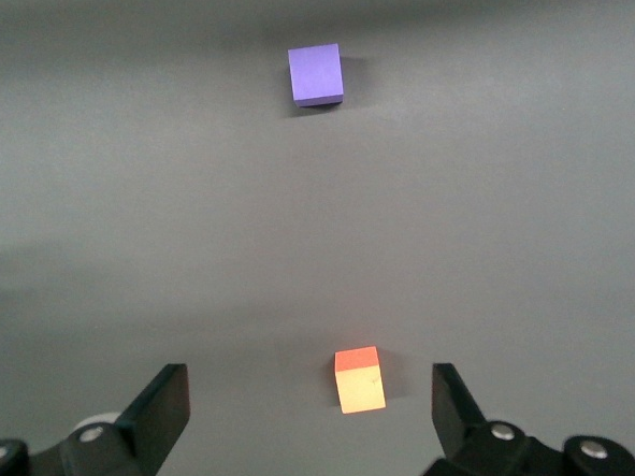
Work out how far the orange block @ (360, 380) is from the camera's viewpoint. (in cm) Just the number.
57.1

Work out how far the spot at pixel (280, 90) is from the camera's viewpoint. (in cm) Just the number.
56.4

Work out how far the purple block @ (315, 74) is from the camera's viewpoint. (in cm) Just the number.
50.9

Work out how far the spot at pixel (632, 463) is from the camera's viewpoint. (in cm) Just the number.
8.9

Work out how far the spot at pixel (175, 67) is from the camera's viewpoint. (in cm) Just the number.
56.6

